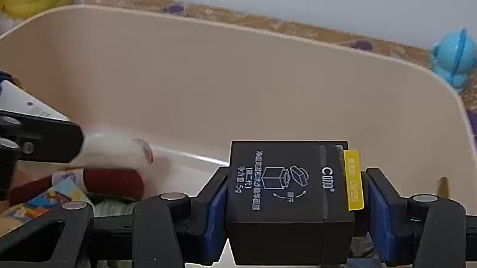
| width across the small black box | 3.3 cm |
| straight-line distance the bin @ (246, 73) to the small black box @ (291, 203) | 19.3 cm |
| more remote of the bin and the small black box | The bin |
